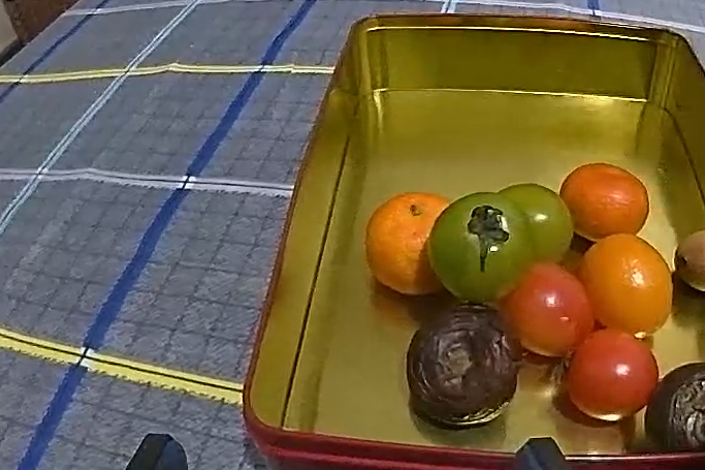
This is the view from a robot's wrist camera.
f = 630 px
Which vertical rule-of-thirds line is the green tomato at (484, 236) nearer to: right or left?

Right

To centre the green tomato at (484, 236) in the photo, should the camera be panned right or left?

Right

